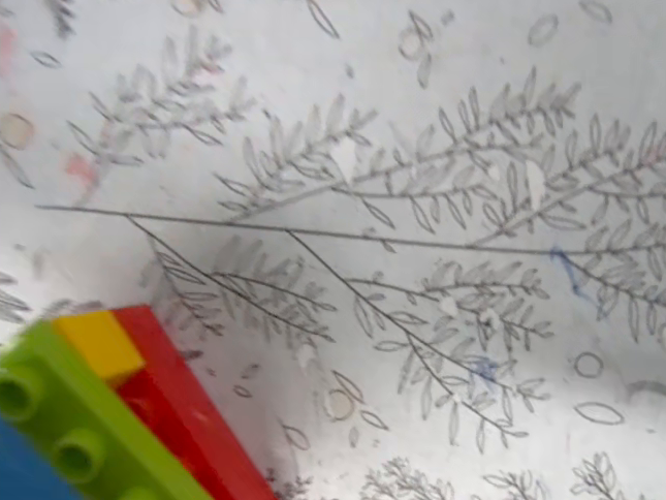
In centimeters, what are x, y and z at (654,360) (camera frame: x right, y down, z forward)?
(7.6, 2.4, 15.7)

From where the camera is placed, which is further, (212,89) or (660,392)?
(212,89)

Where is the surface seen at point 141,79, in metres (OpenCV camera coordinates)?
(-0.047, -0.038, 0.186)

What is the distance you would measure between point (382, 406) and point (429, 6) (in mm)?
89

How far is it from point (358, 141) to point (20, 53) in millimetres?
91

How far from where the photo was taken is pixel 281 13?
178mm

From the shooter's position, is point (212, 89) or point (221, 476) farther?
point (212, 89)

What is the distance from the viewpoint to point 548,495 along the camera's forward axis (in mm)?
162

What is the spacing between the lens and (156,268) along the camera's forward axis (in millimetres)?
186

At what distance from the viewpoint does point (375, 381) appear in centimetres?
17.2

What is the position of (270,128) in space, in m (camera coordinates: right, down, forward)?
(-0.015, -0.026, 0.179)

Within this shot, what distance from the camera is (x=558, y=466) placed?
6.36 inches

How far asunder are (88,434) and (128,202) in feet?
0.219

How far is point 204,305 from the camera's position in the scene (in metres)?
0.182

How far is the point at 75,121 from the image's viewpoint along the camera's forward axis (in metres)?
0.190

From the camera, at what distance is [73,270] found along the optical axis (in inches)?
7.51

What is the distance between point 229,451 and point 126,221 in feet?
0.203

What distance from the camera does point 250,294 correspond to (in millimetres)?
180

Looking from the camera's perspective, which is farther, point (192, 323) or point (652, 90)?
point (192, 323)

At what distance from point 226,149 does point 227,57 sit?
0.067 feet

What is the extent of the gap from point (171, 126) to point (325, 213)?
44mm
